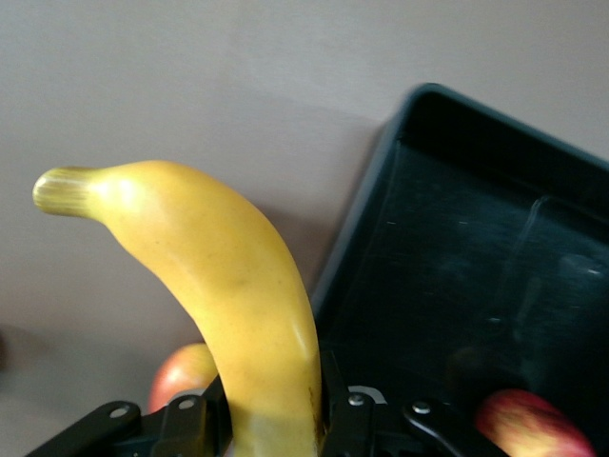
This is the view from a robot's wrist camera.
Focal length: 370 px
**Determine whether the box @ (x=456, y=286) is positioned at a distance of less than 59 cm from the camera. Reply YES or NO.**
YES

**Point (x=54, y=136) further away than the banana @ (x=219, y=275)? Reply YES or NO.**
YES

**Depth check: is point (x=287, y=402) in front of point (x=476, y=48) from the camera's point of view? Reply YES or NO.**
YES

